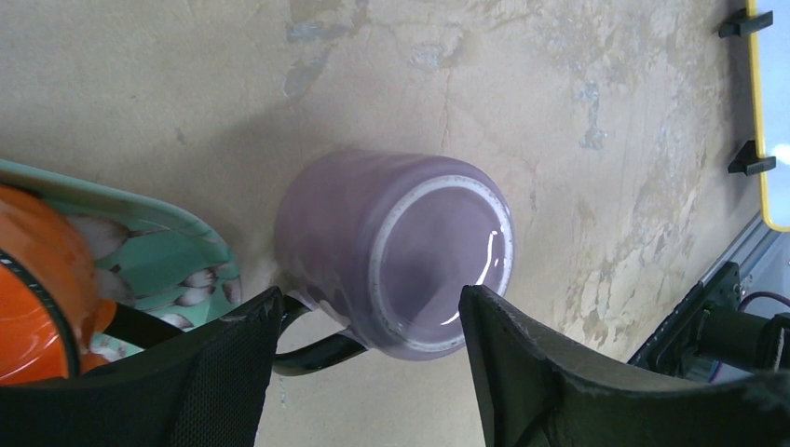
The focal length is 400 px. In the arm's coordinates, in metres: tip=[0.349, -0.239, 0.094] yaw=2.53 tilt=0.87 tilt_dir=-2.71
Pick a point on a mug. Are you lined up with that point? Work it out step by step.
Mug: at (393, 225)
Where the gripper would land, going straight down: (380, 295)
Error right in the picture ≈ 0.001 m
Error up in the picture ≈ 0.026 m
Picture right, in the arm's axes = (cos(yaw), sin(yaw)) = (cos(2.53), sin(2.53)) = (-0.819, 0.574)
Picture up, in the arm's axes = (-sin(yaw), cos(yaw)) = (-0.574, -0.819)
Move = error right · picture right + error up · picture up = 0.001 · (-0.819, 0.574) + 0.026 · (-0.574, -0.819) = (-0.016, -0.021) m
Goal = tip + move = (0.349, -0.239) + (-0.016, -0.021) = (0.333, -0.260) m
Length of the move = √((-0.016)² + (-0.021)²) = 0.026 m
Lined up (within 0.02 m)? 0.026 ≥ 0.02, so no
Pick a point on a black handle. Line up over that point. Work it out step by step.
Black handle: at (333, 349)
Where the gripper would land, going straight down: (380, 295)
Error right in the picture ≈ -0.015 m
Error up in the picture ≈ -0.022 m
Picture right, in the arm's axes = (cos(yaw), sin(yaw)) = (cos(2.53), sin(2.53)) = (-0.819, 0.574)
Picture up, in the arm's axes = (-sin(yaw), cos(yaw)) = (-0.574, -0.819)
Move = error right · picture right + error up · picture up = -0.015 · (-0.819, 0.574) + (-0.022) · (-0.574, -0.819) = (0.025, 0.009) m
Goal = tip + move = (0.349, -0.239) + (0.025, 0.009) = (0.374, -0.230) m
Length of the move = √(0.025² + 0.009²) = 0.027 m
Already lined up (within 0.02 m)? 0.027 ≥ 0.02, so no
